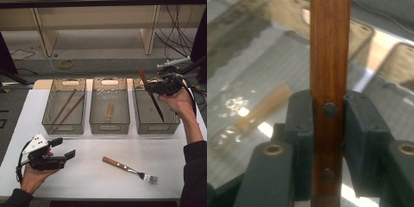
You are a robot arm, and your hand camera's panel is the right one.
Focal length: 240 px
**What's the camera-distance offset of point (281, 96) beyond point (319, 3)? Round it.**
~24 cm.

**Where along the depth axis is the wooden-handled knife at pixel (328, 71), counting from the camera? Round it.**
~9 cm.

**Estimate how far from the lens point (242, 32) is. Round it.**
~36 cm.

